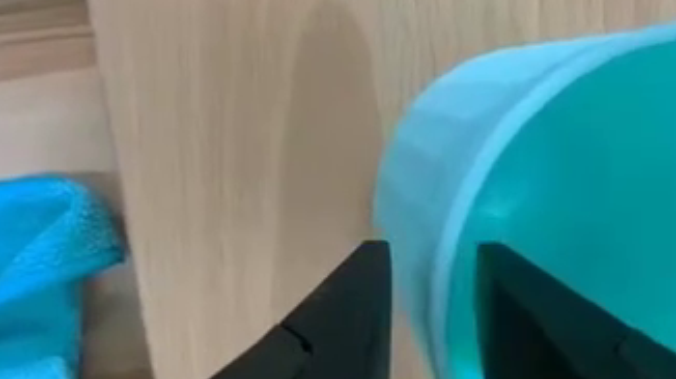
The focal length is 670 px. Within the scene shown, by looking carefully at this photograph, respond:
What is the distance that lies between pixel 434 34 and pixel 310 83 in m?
0.037

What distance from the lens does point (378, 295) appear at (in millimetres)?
86

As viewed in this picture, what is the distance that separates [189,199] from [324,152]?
3.9 centimetres

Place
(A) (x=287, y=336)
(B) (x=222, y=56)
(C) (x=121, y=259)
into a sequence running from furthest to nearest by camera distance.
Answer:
(C) (x=121, y=259)
(B) (x=222, y=56)
(A) (x=287, y=336)

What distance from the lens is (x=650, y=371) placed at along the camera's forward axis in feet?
0.209

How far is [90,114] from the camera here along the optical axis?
0.221 meters

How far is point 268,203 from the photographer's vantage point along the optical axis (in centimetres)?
18.7

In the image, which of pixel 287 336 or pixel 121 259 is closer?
pixel 287 336

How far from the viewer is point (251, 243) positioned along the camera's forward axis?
0.620 feet

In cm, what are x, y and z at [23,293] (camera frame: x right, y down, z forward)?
(-9.3, 3.0, 20.7)

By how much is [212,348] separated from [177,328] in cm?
1.1

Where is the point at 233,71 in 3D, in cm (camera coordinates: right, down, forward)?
(-2.8, -3.2, 18.0)

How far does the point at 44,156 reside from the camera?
223 mm

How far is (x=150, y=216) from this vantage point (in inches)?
7.29

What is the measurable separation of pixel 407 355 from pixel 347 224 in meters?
0.044

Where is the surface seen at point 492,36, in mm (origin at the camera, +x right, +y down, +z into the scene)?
(43, -43, 183)

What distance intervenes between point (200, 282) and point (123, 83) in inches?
2.26

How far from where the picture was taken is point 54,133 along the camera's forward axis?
222mm

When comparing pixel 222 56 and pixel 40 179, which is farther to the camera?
pixel 40 179

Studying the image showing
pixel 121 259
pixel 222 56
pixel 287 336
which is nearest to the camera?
pixel 287 336

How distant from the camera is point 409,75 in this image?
0.184 metres

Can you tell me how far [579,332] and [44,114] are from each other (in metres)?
0.196
